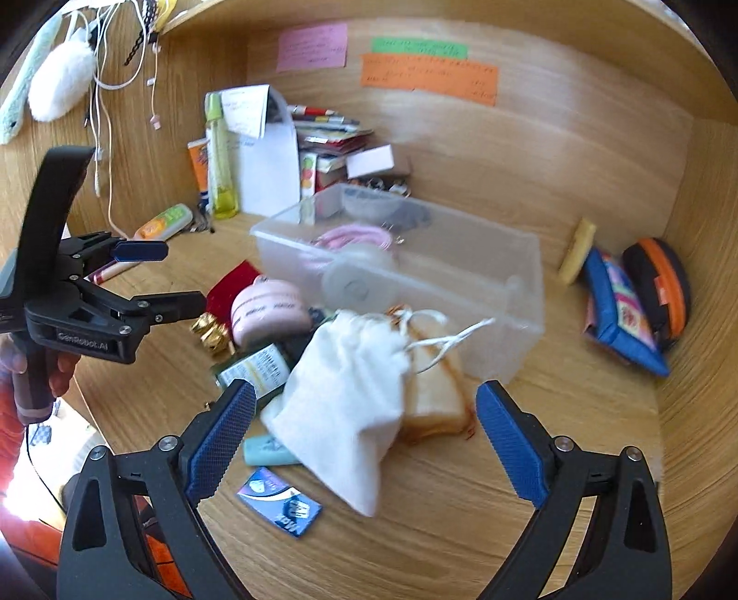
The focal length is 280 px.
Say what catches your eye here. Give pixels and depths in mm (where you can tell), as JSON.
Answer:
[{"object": "small bottle", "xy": [253, 366], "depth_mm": 175}, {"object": "tan pouch", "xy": [436, 393], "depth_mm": 153}, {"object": "blue packet", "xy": [281, 507], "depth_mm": 134}, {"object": "white drawstring bag", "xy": [350, 393], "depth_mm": 128}, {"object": "pink round fan", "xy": [267, 309], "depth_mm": 187}, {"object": "clear plastic bin", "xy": [507, 276]}]

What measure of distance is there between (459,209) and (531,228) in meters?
0.118

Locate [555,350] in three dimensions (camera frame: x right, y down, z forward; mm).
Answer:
(202, 46, 251)

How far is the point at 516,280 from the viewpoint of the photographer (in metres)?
0.296

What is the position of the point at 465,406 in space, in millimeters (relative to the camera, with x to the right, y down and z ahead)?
(61, 61, 158)

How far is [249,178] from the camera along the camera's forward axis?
40.4 cm

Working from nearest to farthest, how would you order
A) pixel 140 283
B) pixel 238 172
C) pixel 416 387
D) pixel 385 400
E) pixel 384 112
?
pixel 385 400
pixel 416 387
pixel 140 283
pixel 384 112
pixel 238 172

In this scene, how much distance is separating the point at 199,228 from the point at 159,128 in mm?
198

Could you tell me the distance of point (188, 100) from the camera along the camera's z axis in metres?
0.326

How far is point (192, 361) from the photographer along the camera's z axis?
21.6cm

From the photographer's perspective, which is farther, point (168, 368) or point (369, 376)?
point (168, 368)

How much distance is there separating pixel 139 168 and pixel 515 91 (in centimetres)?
57.3

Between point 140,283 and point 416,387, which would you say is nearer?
point 416,387

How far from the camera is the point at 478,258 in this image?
31.9 cm

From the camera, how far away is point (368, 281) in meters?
0.216

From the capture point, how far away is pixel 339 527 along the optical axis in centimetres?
13.4

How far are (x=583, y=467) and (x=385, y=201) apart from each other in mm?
335

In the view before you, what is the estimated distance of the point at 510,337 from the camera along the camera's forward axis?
17.8cm
